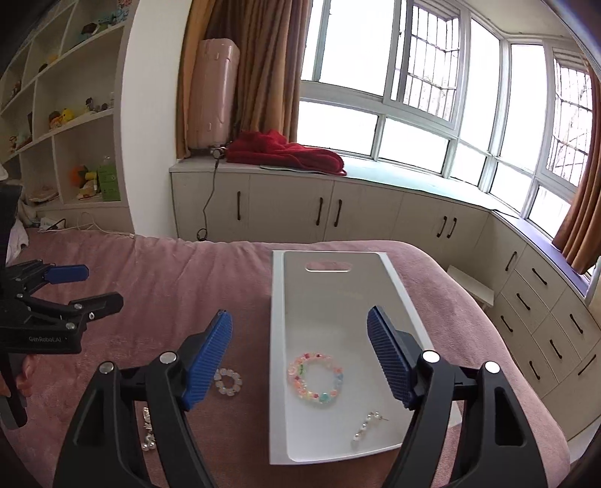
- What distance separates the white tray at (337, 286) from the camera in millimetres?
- 392 millimetres
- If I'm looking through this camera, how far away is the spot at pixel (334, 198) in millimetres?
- 976 millimetres
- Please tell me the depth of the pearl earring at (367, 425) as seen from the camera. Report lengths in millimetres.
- 223 millimetres
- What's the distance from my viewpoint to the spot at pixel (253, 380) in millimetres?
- 270 millimetres
